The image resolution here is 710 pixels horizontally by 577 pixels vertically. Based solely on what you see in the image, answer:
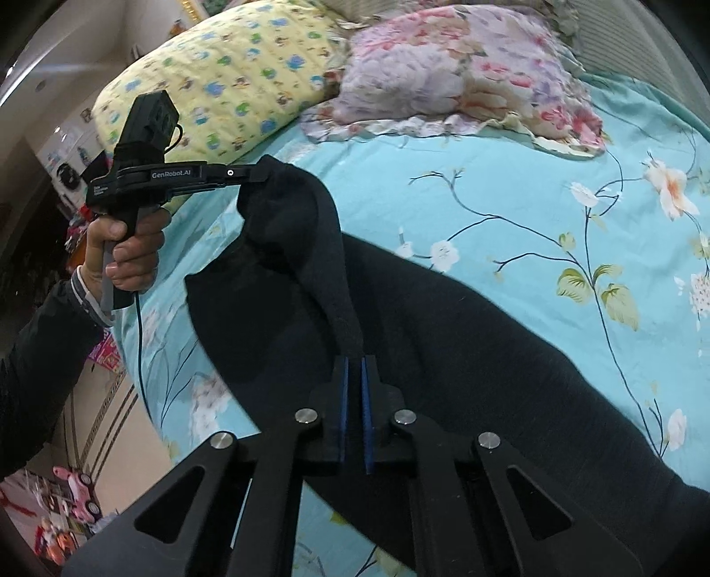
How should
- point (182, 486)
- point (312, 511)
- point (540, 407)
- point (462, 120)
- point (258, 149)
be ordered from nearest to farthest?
1. point (182, 486)
2. point (540, 407)
3. point (312, 511)
4. point (462, 120)
5. point (258, 149)

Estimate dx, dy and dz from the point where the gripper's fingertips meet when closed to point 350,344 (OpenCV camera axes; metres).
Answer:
(-0.002, -0.004, 0.041)

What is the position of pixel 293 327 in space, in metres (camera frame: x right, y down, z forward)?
(-0.047, 0.027, 0.211)

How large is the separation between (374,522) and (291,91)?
57.1 centimetres

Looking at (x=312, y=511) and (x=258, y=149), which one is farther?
(x=258, y=149)

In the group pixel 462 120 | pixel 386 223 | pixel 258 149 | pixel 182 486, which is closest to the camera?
pixel 182 486

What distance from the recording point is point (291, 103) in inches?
15.42

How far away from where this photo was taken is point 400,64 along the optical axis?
0.960ft

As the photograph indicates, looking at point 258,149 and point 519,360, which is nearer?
point 519,360

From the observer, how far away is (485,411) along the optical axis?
13.2cm

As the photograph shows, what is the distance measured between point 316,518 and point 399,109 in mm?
479

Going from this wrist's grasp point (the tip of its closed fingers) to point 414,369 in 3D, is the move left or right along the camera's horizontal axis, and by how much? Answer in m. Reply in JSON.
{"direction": "right", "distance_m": 0.038}

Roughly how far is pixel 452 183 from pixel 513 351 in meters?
0.188

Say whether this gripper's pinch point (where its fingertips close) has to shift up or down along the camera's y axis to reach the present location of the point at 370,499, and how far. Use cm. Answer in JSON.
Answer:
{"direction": "down", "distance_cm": 9.1}

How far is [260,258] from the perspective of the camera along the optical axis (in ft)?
0.852

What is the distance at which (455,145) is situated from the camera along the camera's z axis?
0.282m

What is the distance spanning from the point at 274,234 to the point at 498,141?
28.0cm

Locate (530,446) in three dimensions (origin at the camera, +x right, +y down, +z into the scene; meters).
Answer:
(0.098, 0.085, 0.110)

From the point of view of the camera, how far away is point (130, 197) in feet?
0.532

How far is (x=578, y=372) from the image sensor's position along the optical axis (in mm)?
123

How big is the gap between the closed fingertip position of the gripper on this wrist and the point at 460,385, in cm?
6.8

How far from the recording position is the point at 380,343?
18.0 cm

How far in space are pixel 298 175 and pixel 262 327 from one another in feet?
0.451

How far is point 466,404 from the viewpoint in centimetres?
13.9

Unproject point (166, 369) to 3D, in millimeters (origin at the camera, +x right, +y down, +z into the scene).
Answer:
(-222, 91, 262)

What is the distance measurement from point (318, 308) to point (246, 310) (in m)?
0.074
